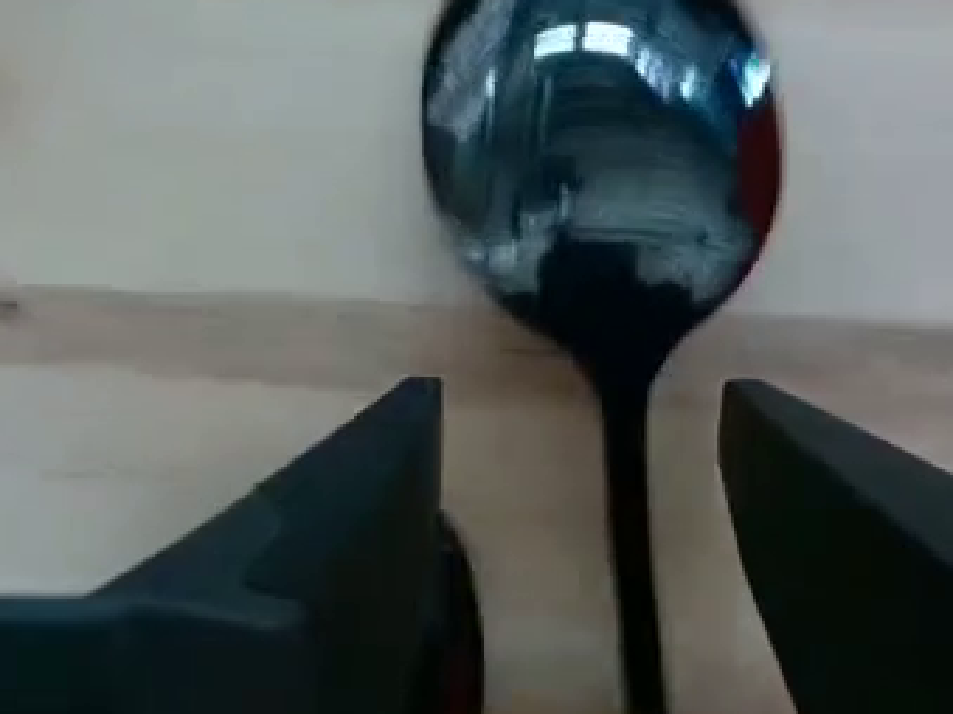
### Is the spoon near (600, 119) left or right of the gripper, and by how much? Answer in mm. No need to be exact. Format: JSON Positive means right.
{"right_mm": 4}

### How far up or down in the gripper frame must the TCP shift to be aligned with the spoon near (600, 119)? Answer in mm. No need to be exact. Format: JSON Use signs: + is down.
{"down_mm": -36}

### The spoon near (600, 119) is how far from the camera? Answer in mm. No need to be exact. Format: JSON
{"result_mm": 100}

